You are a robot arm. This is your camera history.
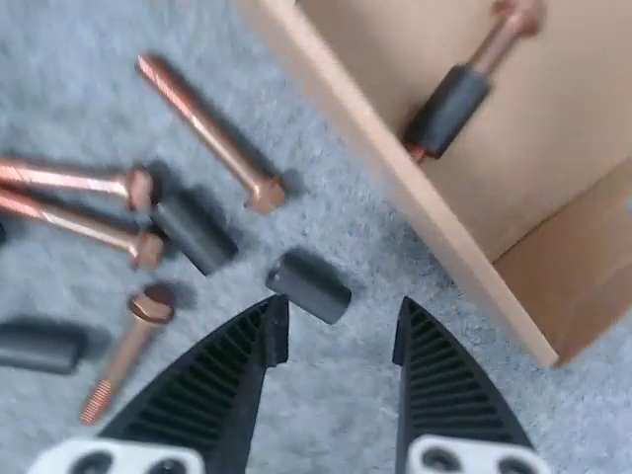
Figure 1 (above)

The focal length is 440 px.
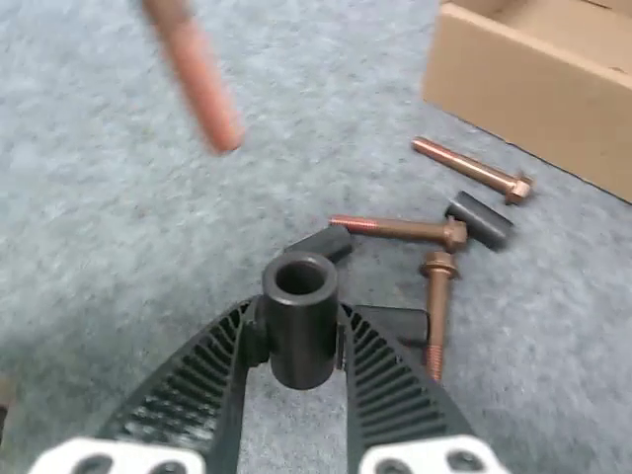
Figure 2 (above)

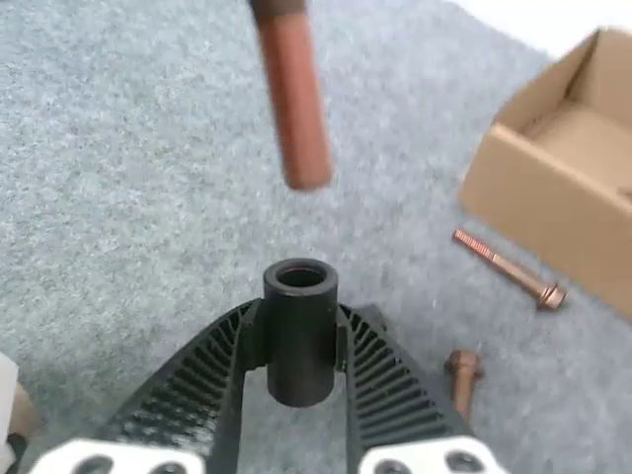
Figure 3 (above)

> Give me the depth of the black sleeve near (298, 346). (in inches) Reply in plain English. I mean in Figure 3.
I'd estimate 4.6 inches.
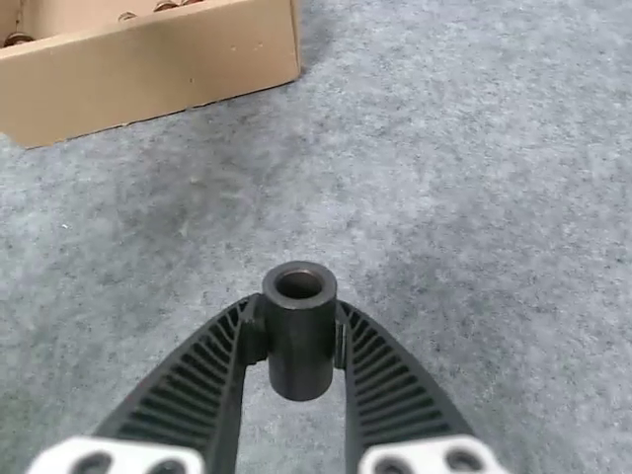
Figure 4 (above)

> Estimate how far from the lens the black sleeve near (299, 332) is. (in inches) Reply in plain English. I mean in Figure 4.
Depth: 4.5 inches.
